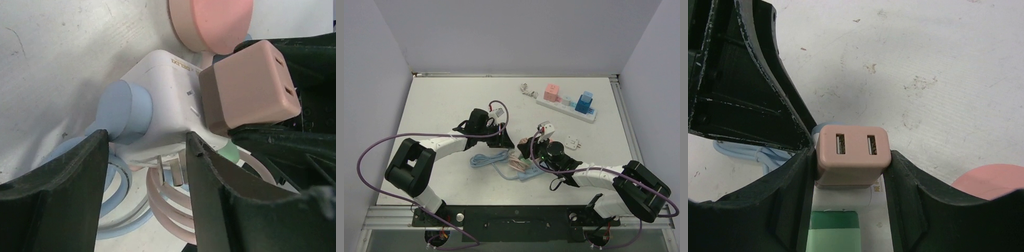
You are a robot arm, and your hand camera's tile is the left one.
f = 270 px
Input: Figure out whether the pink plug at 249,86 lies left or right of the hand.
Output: Right
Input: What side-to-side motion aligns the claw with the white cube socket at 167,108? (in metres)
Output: 0.011 metres to the right
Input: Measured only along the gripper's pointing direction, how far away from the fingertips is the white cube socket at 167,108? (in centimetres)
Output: 0.9 centimetres
